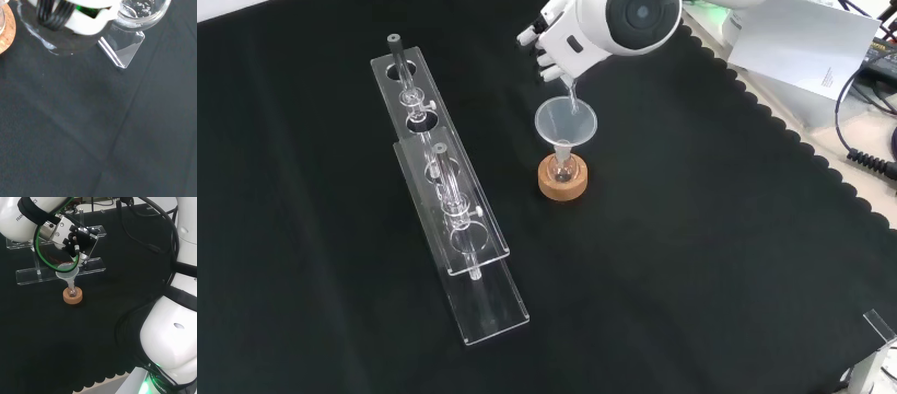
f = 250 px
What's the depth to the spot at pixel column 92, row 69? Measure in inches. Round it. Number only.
15
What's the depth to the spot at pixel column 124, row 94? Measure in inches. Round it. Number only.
17
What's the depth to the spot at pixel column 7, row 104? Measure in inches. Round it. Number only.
12
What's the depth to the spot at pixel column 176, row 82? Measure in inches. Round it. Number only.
21
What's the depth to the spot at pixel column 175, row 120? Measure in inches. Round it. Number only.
20
